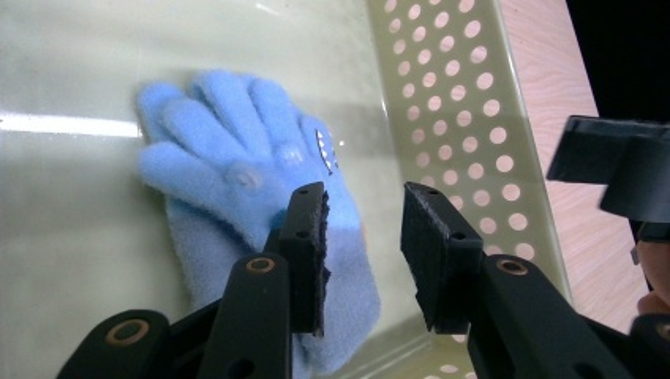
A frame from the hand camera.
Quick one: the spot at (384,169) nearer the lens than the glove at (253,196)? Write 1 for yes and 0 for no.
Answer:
0
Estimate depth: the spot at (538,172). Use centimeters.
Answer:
around 16.4 cm
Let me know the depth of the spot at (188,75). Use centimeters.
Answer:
around 15.5 cm
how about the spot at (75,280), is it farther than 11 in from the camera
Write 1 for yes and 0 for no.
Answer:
0
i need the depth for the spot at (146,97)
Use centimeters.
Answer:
around 13.8 cm
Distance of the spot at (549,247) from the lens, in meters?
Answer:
around 0.161 m
